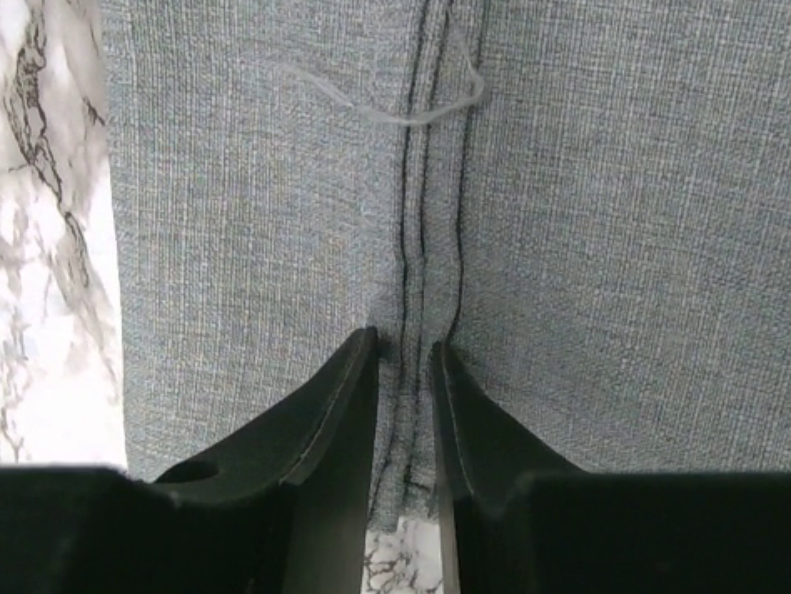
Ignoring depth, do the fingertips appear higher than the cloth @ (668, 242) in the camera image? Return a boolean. False.
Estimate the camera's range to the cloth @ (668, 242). 5.1 in.
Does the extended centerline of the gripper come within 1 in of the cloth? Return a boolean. False
